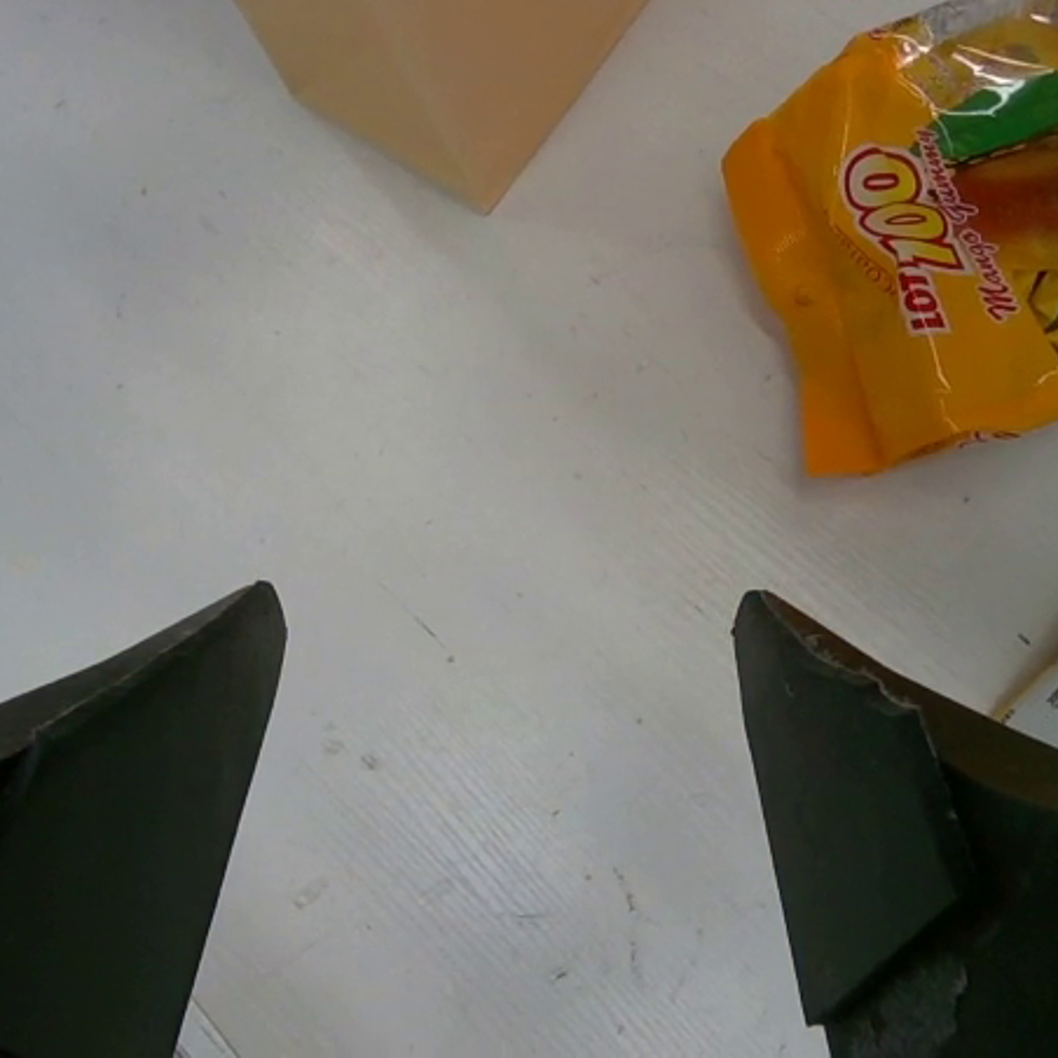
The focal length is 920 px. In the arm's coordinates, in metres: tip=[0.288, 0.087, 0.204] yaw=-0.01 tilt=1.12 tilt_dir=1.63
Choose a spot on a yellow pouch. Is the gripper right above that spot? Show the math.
Yellow pouch: pixel (1047, 155)
Where the gripper would land: (600, 674)
Offset right in the picture ≈ 0.143 m
Offset up in the picture ≈ 0.151 m
Picture right, in the arm's axes = (cos(yaw), sin(yaw)) = (cos(-0.01), sin(-0.01)) = (1.000, -0.010)
Picture up, in the arm's axes = (-sin(yaw), cos(yaw)) = (0.010, 1.000)
Move = offset right × picture right + offset up × picture up = 0.143 × (1.000, -0.010) + 0.151 × (0.010, 1.000) = (0.145, 0.150) m
Goal = tip + move = (0.288, 0.087) + (0.145, 0.150) = (0.433, 0.237) m
Distance to move = √(0.145² + 0.150²) = 0.209 m
Lined up (within 0.02 m)? 0.209 ≥ 0.02, so no
